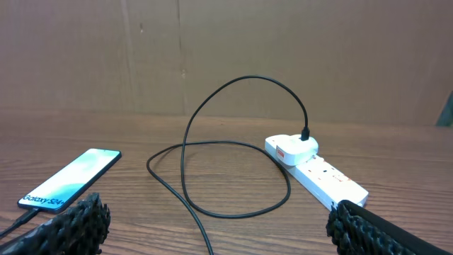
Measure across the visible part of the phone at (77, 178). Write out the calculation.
Physical size ≈ 15.5 cm
Edges: (37, 208), (115, 151)
Apparent size = sqrt((115 - 37)^2 + (208 - 151)^2) = 97 px
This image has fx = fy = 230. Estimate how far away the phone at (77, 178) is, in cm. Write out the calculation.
Depth = focal length * physical size / apparent size = 230 * 15.5 / 97 = 36.8 cm
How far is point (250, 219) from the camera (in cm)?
32.1
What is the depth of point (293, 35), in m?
0.544
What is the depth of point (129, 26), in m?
0.574
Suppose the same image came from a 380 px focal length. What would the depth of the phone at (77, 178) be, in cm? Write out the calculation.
Depth = focal length * physical size / apparent size = 380 * 15.5 / 97 = 60.7 cm
